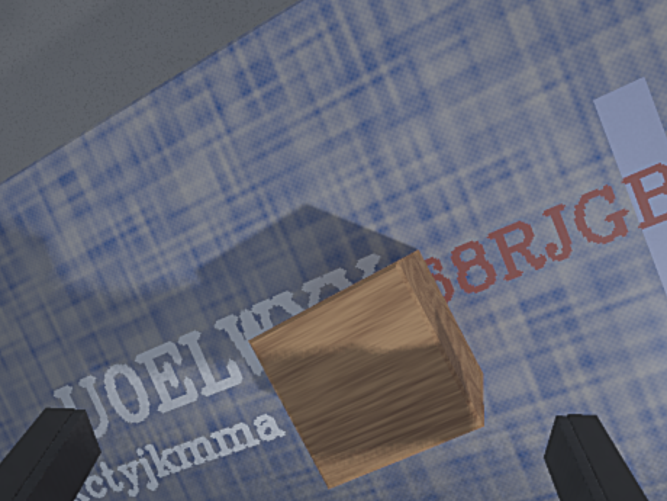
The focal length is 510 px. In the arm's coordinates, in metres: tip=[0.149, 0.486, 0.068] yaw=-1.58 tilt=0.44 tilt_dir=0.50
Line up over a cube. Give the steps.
Cube: at (374, 372)
Going straight down, the gripper lands at: (359, 381)
Gap right in the picture ≈ 0.004 m
Gap up in the picture ≈ 0.003 m
Picture right, in the arm's axes = (cos(yaw), sin(yaw)) = (cos(-1.58), sin(-1.58)) = (-0.009, -1.000)
Picture up, in the arm's axes = (-sin(yaw), cos(yaw)) = (1.000, -0.009)
Move = gap right × picture right + gap up × picture up = 0.004 × (-0.009, -1.000) + 0.003 × (1.000, -0.009) = (0.003, -0.004) m
Target = tip + move = (0.149, 0.486) + (0.003, -0.004) = (0.152, 0.482) m
Distance to move = √(0.003² + (-0.004)²) = 0.005 m
Lined up already (within 0.02 m)? 0.005 < 0.02, so yes
